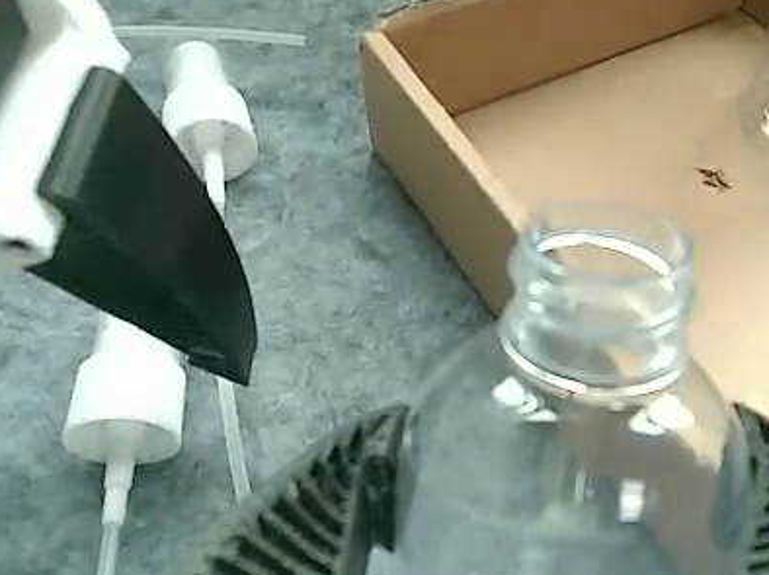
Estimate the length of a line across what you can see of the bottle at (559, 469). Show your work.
True size ≈ 4.3 cm
Opposite edges: (400, 459), (749, 483)
Size in the image = √((749 - 400)² + (483 - 459)²) = 350 px
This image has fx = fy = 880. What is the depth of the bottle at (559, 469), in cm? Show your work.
Distance from the camera = focal length · true size / size in the image = 880 · 4.3 / 350 = 10.8 cm
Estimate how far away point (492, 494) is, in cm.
10.2
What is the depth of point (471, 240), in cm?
21.9
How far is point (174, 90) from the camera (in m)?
0.244
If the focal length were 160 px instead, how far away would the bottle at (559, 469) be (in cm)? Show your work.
Distance from the camera = focal length · true size / size in the image = 160 · 4.3 / 350 = 2.0 cm
